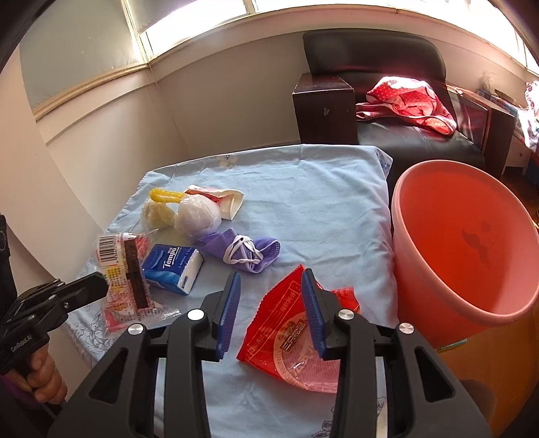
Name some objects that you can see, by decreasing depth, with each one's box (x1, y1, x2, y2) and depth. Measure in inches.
- red polka dot cloth: [356, 76, 456, 135], 23.8 in
- yellow plastic strap: [149, 188, 186, 203], 9.7 in
- purple face mask: [196, 228, 280, 273], 8.2 in
- blue tissue pack: [142, 244, 203, 295], 8.1 in
- red plastic food bag: [237, 265, 359, 393], 5.4 in

